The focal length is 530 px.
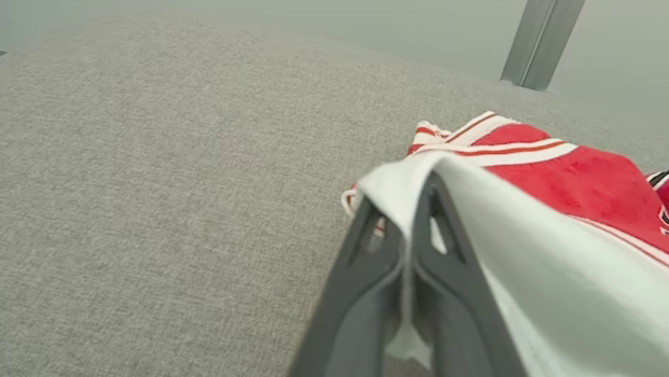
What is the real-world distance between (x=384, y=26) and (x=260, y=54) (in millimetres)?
382

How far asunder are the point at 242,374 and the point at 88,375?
0.053 meters

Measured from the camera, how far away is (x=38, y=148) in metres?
0.291

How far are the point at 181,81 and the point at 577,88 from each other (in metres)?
0.597

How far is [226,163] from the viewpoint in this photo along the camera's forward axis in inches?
11.53

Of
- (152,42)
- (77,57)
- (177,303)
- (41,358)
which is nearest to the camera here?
(41,358)

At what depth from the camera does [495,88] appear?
1.409 feet

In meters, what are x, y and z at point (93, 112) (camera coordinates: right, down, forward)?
(-0.141, -0.045, 0.321)

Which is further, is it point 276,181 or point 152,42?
point 152,42

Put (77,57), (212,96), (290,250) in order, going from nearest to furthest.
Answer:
(290,250) < (212,96) < (77,57)

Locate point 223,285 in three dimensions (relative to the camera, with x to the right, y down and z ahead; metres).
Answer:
(-0.046, 0.041, 0.231)

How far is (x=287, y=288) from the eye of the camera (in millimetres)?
234

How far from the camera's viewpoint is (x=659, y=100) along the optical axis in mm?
718

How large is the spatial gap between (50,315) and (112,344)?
0.028m

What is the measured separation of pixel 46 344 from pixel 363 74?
0.278 meters

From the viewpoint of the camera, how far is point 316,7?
753 mm

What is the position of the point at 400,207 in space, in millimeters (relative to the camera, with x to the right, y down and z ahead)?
(11, 3, 91)

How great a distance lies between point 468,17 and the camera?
715mm

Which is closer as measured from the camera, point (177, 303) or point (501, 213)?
point (501, 213)

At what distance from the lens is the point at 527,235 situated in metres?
0.116

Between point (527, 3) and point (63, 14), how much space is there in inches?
27.72

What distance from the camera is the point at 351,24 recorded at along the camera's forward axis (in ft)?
2.478

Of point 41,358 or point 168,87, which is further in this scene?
point 168,87
